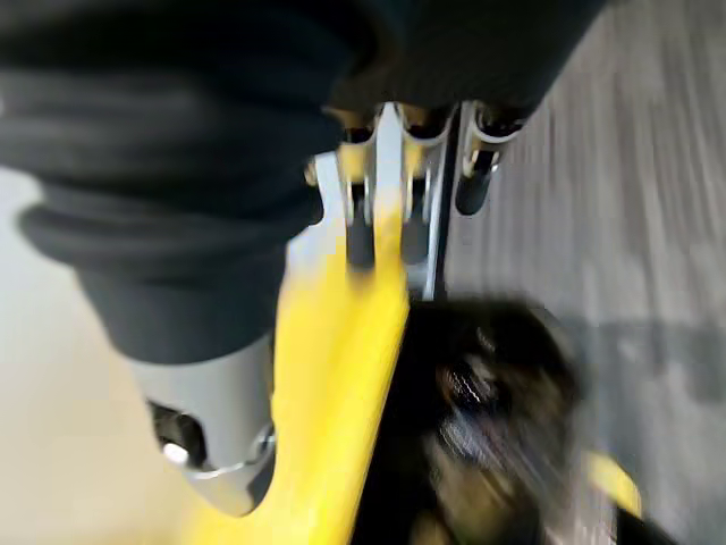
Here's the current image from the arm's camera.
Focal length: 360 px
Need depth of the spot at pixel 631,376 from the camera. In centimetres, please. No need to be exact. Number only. 49
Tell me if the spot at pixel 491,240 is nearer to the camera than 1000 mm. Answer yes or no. yes
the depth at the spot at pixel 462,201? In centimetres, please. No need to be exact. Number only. 16
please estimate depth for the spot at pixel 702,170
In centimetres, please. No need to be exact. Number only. 52
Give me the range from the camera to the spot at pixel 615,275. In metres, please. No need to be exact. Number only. 0.54
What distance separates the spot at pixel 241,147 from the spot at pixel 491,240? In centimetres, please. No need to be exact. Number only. 69
